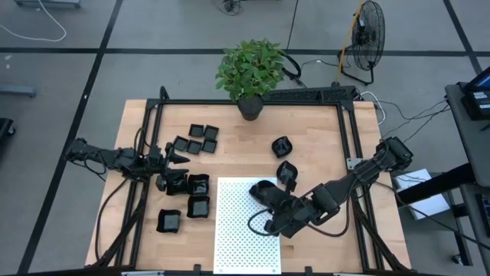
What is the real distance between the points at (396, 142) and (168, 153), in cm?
73.3
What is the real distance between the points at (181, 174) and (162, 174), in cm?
6.4
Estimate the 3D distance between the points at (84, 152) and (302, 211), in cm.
78.0
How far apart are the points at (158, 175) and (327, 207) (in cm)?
53.2
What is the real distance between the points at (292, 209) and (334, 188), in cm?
11.8
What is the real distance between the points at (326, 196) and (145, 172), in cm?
60.1
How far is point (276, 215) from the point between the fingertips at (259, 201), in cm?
9.5
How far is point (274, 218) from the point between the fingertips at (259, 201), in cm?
9.8
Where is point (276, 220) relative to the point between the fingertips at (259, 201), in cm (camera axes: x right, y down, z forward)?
4.1, 3.3, -8.9
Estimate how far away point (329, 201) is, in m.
0.599
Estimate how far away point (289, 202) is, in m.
0.691
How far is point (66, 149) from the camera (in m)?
0.931
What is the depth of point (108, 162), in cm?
85.3
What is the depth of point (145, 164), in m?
0.841
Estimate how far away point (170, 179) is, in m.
0.851
